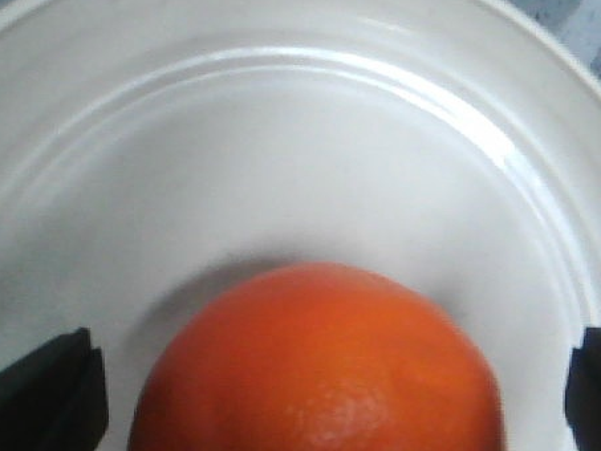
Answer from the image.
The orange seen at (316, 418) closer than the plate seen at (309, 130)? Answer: yep
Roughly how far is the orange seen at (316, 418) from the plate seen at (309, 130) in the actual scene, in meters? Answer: approximately 0.086 m
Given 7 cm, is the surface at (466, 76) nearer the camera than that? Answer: nope
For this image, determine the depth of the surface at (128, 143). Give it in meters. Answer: approximately 0.156 m
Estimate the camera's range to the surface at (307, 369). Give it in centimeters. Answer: approximately 10.2 cm
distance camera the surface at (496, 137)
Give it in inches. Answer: approximately 6.7 in
